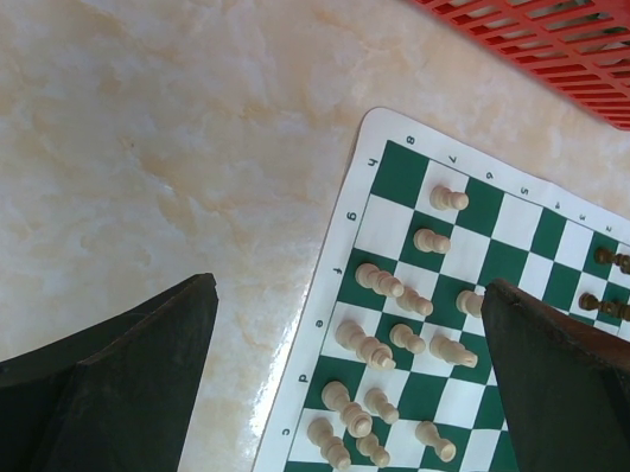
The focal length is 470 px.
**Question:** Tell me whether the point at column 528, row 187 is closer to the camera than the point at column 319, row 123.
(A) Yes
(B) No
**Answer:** B

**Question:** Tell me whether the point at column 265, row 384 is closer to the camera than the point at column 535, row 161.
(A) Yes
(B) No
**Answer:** A

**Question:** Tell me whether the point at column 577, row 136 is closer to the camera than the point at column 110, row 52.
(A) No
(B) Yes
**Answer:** A

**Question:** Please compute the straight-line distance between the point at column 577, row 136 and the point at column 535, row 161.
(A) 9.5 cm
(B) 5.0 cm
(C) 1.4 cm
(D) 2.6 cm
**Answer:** B

